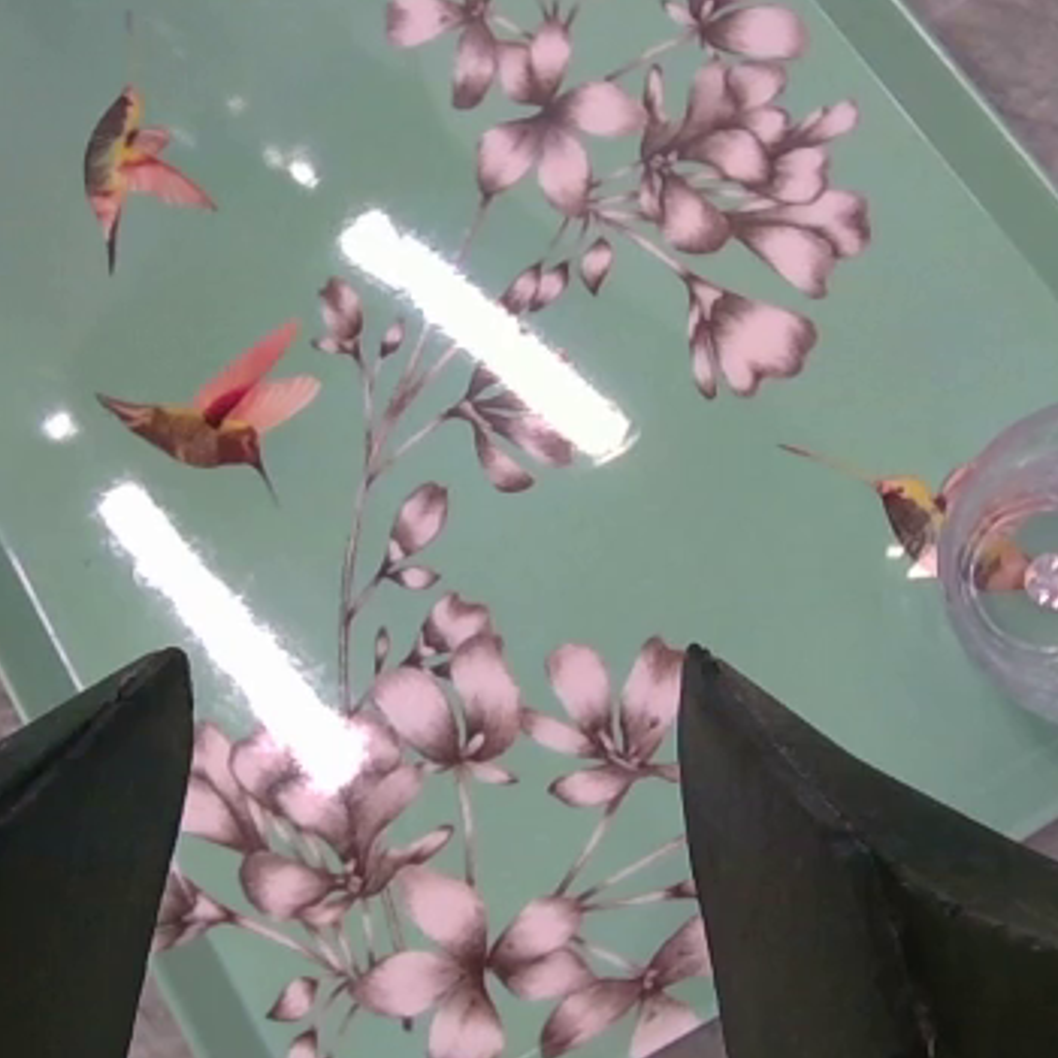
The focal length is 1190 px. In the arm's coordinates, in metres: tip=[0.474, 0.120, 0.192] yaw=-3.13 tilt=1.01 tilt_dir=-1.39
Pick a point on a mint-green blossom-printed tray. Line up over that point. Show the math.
Mint-green blossom-printed tray: pixel (343, 312)
Spot straight below the gripper: (626, 677)
Error right in the picture ≈ -0.080 m
Error up in the picture ≈ 0.105 m
Picture right, in the arm's axes = (cos(yaw), sin(yaw)) = (cos(-3.13), sin(-3.13)) = (-1.000, -0.012)
Picture up, in the arm's axes = (-sin(yaw), cos(yaw)) = (0.012, -1.000)
Move = error right · picture right + error up · picture up = -0.080 · (-1.000, -0.012) + 0.105 · (0.012, -1.000) = (0.081, -0.104) m
Goal = tip + move = (0.474, 0.120) + (0.081, -0.104) = (0.555, 0.016) m
Length of the move = √(0.081² + (-0.104)²) = 0.132 m
Lined up before the move (within 0.02 m)? 0.132 ≥ 0.02, so no
